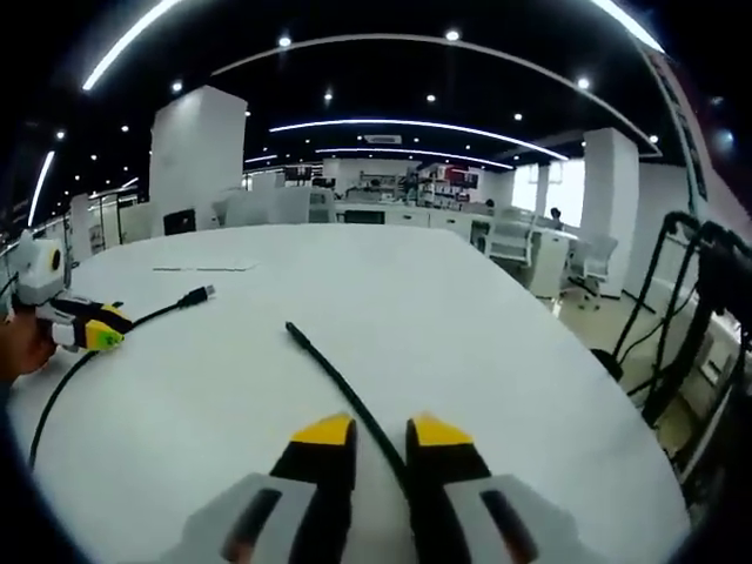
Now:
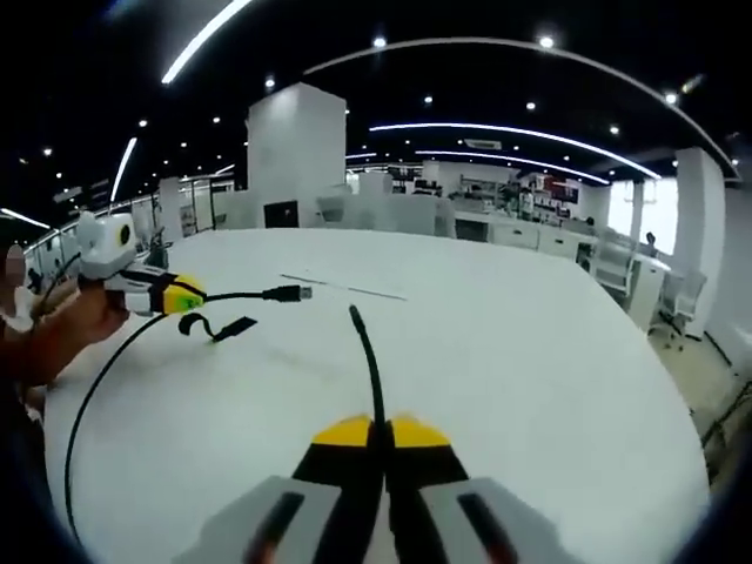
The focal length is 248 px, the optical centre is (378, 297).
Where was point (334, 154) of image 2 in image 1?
[232, 158]
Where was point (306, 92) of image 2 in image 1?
[210, 95]
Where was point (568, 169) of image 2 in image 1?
[469, 158]
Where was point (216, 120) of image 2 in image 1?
[125, 129]
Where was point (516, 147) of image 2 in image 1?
[416, 139]
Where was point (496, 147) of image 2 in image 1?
[396, 141]
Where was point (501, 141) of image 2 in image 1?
[401, 135]
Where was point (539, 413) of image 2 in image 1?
[326, 340]
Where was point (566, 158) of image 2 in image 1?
[468, 146]
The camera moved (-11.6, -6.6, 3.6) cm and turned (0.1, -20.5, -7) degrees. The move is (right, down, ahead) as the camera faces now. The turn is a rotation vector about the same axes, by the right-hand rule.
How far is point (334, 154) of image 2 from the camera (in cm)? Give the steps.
In image 1: (232, 158)
Lens distortion: too large to triangulate
Depth ≈ 294.0 cm
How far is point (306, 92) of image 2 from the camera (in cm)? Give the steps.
In image 1: (210, 95)
Lens distortion: too large to triangulate
Depth ≈ 216.9 cm
